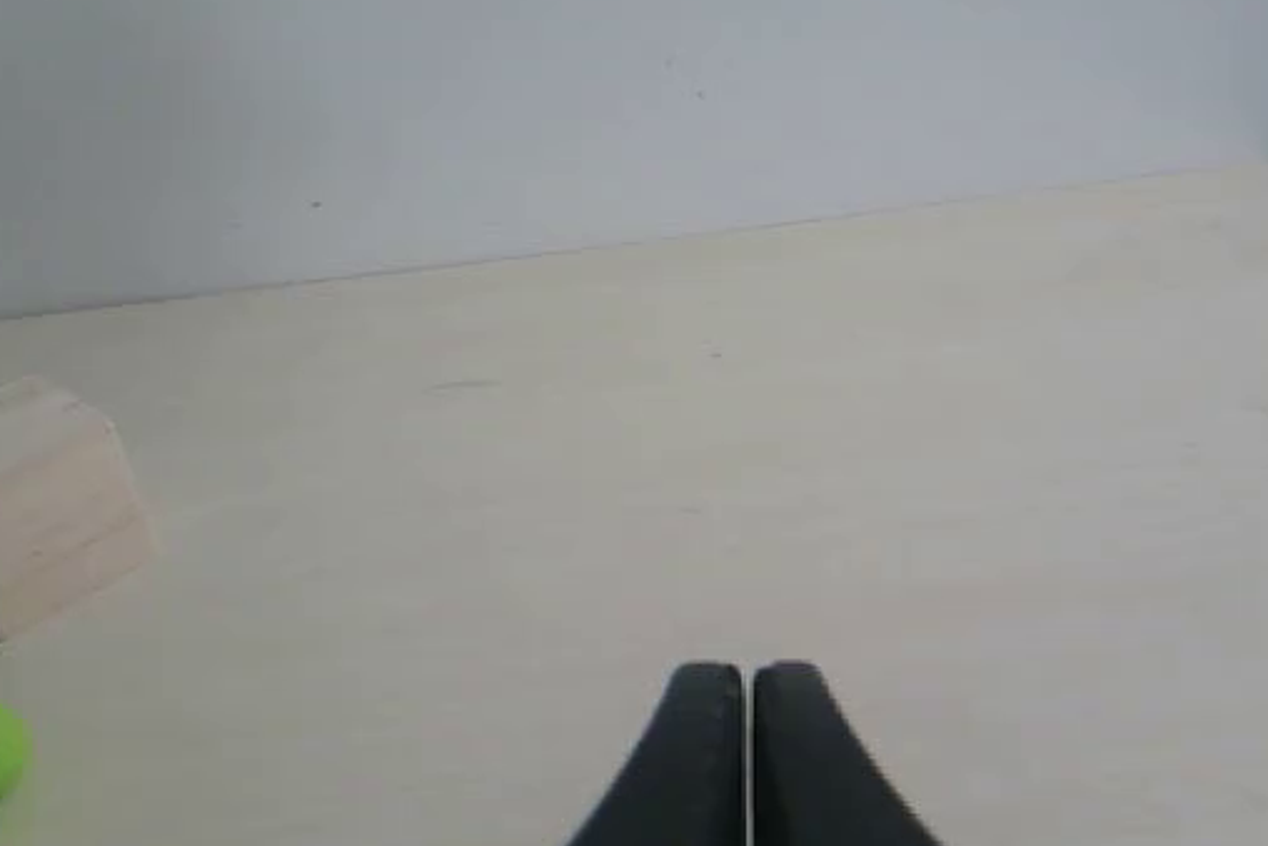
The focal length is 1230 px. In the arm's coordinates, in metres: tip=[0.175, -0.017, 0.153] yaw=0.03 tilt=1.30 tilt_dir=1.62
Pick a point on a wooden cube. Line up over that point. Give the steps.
Wooden cube: pixel (36, 507)
Where the gripper would land: below the image
Error right in the image ~ -0.250 m
Error up in the image ~ 0.250 m
Image right, in the arm's axes = (cos(yaw), sin(yaw)) = (cos(0.03), sin(0.03)) = (1.000, 0.030)
Image up, in the arm's axes = (-sin(yaw), cos(yaw)) = (-0.030, 1.000)
Move = error right * image right + error up * image up = -0.250 * (1.000, 0.030) + 0.250 * (-0.030, 1.000) = (-0.258, 0.242) m
New position = tip + move = (0.175, -0.017) + (-0.258, 0.242) = (-0.083, 0.225) m
Distance to move = sqrt((-0.258)**2 + 0.242**2) = 0.354 m
Lined up to begin with (within 0.02 m)? 0.354 >= 0.02, so no
